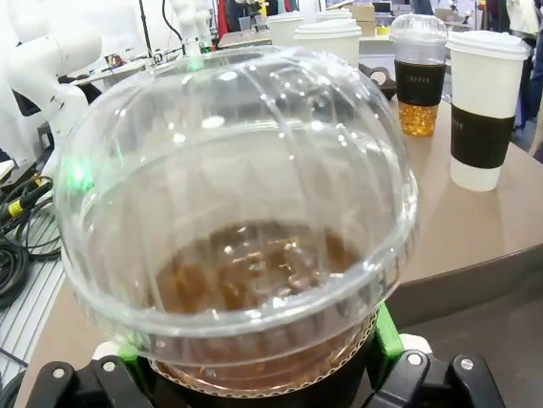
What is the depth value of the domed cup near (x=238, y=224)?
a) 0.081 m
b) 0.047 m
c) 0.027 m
a
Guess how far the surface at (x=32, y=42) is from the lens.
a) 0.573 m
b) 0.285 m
a
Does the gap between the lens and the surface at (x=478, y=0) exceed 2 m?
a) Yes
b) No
a
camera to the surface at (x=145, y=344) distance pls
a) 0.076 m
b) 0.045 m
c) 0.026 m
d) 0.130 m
a
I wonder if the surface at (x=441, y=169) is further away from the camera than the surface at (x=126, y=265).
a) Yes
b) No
a
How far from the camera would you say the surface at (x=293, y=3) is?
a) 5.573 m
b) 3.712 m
b
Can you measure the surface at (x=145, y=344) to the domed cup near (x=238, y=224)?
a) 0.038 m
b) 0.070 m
a
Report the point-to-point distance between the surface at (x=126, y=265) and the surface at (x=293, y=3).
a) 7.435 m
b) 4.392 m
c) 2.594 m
b
